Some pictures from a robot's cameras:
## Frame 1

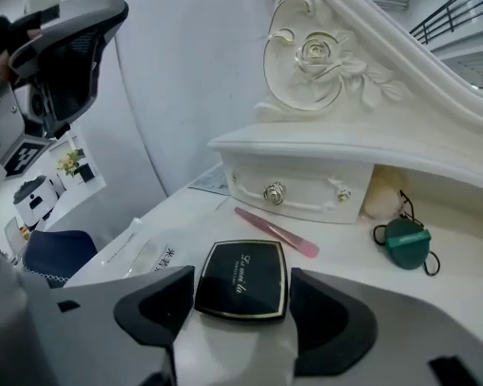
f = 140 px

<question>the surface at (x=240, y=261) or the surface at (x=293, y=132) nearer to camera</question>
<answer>the surface at (x=240, y=261)</answer>
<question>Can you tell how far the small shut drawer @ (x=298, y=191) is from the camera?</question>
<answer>approximately 0.145 m</answer>
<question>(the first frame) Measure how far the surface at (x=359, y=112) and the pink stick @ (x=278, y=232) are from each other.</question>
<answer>approximately 0.206 m</answer>
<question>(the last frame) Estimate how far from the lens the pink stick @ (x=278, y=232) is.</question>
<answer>approximately 0.150 m</answer>
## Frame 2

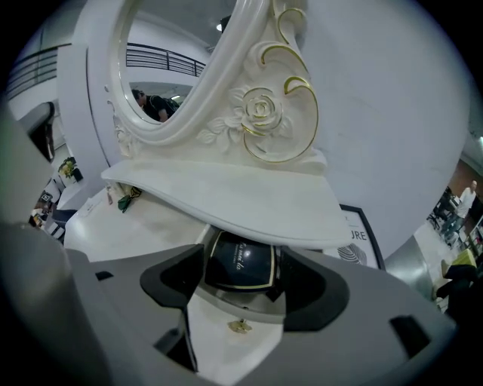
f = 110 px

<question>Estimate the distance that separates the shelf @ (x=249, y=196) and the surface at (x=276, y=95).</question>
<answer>approximately 0.149 m</answer>
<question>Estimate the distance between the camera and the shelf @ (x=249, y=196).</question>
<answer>approximately 0.149 m</answer>
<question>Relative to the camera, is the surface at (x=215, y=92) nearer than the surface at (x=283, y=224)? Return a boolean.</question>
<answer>false</answer>
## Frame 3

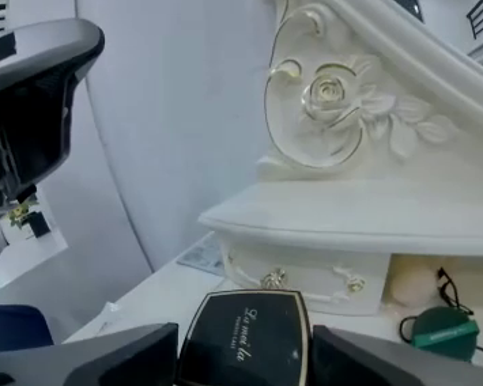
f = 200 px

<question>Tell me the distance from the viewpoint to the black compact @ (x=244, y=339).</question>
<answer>approximately 0.089 m</answer>
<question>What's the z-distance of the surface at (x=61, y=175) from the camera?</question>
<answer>approximately 0.537 m</answer>
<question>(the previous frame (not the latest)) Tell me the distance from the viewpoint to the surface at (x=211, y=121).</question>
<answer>approximately 0.186 m</answer>
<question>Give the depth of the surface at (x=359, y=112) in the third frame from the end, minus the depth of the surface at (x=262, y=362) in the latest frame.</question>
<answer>0.077 m</answer>
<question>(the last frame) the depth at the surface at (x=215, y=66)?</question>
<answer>approximately 0.314 m</answer>
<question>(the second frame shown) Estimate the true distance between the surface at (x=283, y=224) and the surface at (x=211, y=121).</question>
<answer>approximately 0.203 m</answer>
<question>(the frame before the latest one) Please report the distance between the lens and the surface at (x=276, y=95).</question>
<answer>approximately 0.131 m</answer>
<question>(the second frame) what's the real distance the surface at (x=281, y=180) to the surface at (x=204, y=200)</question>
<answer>approximately 0.119 m</answer>
